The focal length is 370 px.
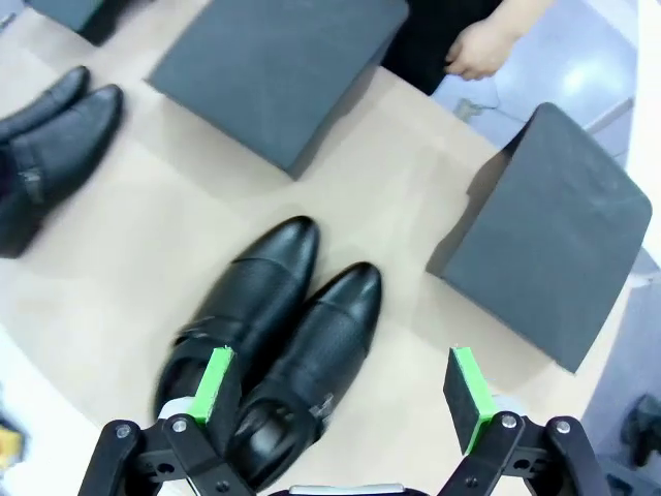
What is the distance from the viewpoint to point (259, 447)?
0.278 meters

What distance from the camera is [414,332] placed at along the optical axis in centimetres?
40.2

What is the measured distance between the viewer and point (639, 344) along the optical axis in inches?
53.45

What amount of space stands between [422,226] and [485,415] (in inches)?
13.12

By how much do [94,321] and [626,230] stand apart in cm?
62.6

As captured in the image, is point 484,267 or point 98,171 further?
point 98,171

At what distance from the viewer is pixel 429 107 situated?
46.1 cm

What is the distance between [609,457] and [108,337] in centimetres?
198.8

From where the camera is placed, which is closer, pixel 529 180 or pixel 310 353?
pixel 310 353

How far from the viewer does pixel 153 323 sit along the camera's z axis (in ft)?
1.232

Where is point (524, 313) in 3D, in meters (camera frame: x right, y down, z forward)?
(0.199, 0.060, 0.349)

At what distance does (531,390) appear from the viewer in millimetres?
400

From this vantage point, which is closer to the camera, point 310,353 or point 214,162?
point 310,353

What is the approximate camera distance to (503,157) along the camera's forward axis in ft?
1.212

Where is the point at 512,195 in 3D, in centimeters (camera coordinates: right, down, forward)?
(18.5, -6.1, 34.9)

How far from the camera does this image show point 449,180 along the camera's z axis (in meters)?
0.442

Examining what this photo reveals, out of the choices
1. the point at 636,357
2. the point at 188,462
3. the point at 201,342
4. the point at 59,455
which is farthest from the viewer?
the point at 636,357

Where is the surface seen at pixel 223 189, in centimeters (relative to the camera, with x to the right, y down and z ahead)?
(-12.3, -7.5, 41.0)

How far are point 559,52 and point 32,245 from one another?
2.200 metres

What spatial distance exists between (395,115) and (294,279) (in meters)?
0.253

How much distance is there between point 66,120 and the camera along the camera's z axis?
0.350 metres

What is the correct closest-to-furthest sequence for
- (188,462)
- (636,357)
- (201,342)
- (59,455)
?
1. (188,462)
2. (201,342)
3. (59,455)
4. (636,357)

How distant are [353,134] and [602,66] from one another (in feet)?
6.859
